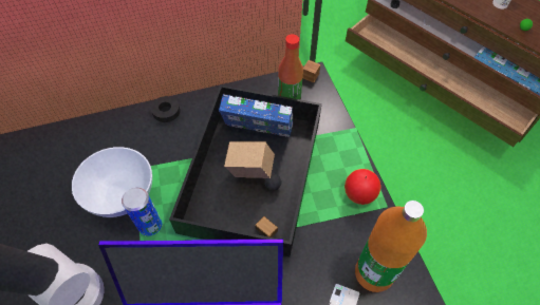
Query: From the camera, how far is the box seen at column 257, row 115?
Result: Close to 1061 millimeters.
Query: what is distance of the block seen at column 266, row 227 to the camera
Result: About 983 millimeters.
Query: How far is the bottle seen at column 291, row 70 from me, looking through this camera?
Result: Estimated at 1065 millimeters.
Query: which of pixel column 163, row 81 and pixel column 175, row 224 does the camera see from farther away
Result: Pixel column 163, row 81, by depth.
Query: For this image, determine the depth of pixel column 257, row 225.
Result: I'd estimate 986 millimeters.
